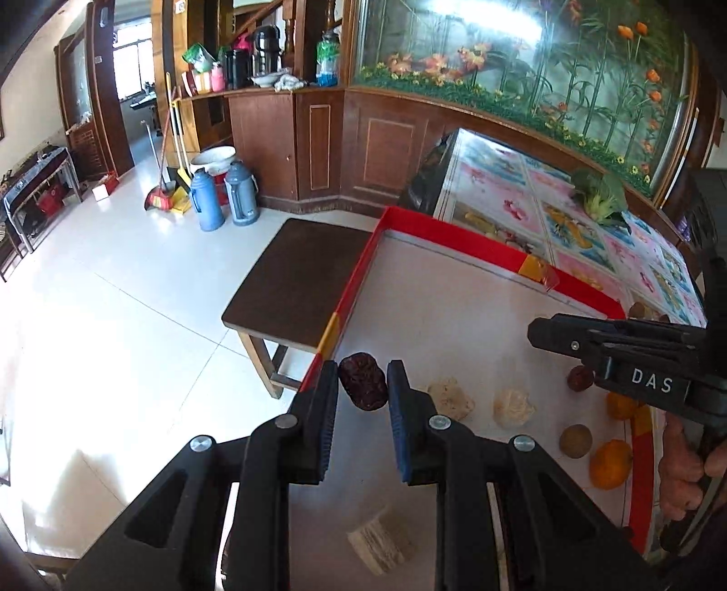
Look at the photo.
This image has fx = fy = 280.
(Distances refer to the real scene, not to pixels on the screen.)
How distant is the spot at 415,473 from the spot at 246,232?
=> 152.9 cm
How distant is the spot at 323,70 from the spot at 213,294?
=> 114.8 cm
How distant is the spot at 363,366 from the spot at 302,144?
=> 137.2 cm
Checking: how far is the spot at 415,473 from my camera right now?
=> 6.3 cm
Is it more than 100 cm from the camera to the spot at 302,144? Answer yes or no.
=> yes
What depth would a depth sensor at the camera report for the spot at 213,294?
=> 111.6 cm
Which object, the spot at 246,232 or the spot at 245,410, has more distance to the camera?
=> the spot at 246,232
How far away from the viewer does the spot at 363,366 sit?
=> 11.5 cm
